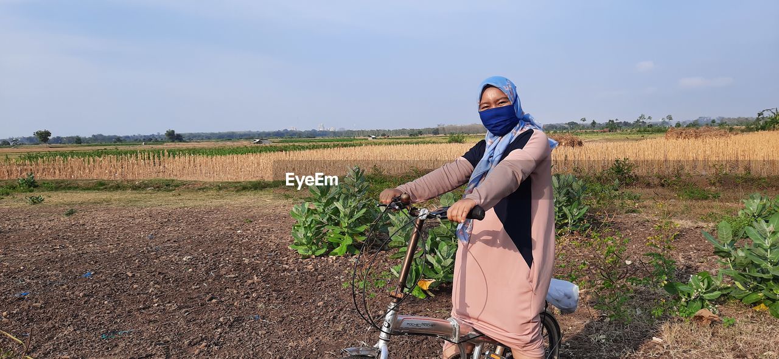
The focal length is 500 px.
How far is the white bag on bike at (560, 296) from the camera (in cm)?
251.4
